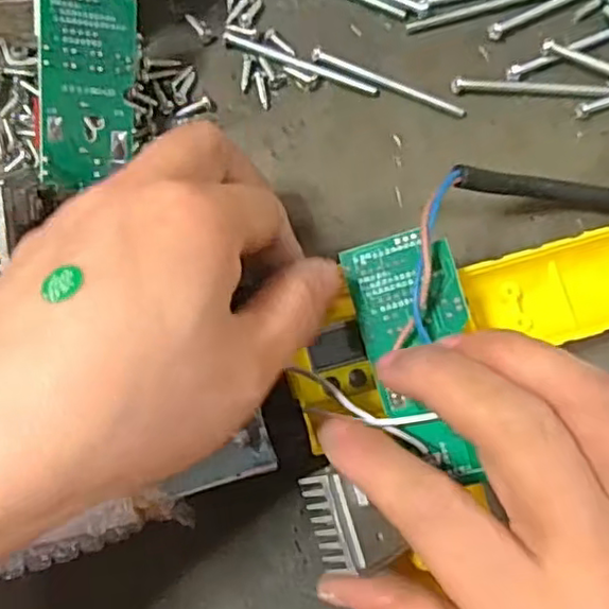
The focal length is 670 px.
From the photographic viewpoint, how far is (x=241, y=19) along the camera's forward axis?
270 mm

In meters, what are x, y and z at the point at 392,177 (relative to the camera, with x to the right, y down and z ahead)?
(0.032, -0.047, 0.264)

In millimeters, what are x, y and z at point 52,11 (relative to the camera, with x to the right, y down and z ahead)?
(-82, -93, 215)

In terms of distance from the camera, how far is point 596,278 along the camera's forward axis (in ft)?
0.782

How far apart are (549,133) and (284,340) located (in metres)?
0.161

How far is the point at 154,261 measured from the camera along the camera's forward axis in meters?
0.146

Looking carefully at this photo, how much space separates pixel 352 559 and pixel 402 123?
164mm

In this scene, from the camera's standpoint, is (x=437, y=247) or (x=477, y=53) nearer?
(x=437, y=247)

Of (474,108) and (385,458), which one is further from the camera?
(474,108)

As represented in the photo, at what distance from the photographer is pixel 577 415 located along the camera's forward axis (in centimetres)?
16.8

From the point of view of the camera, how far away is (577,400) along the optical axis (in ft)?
0.552

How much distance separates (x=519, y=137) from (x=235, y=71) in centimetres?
11.3

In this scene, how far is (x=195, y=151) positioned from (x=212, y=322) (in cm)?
5.9

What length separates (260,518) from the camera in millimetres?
236

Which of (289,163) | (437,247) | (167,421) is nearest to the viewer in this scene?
(167,421)

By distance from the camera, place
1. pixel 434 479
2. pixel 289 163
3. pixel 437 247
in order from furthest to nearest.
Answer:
pixel 289 163, pixel 437 247, pixel 434 479

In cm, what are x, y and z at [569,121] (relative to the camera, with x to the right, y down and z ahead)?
(10.0, -6.9, 27.6)

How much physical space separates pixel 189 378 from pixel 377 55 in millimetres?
179

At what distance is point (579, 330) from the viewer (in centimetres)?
23.5

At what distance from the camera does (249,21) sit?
0.270 meters

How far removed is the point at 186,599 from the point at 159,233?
0.144m

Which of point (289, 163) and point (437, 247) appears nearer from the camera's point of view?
point (437, 247)

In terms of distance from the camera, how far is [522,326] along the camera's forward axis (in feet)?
0.778
